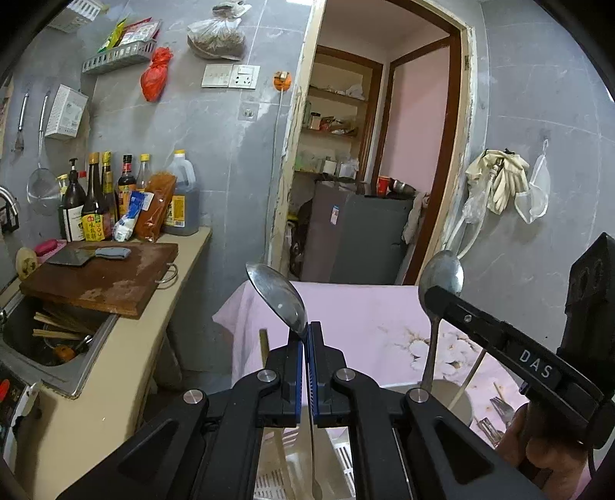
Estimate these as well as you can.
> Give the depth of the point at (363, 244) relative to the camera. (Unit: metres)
About 1.278 m
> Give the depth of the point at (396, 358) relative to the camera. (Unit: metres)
About 0.350 m
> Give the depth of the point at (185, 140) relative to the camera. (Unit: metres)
About 0.586 m
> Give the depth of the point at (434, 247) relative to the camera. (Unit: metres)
About 0.952 m
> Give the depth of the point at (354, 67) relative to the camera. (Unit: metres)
About 1.515 m
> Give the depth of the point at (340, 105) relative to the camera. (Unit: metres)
About 1.760 m
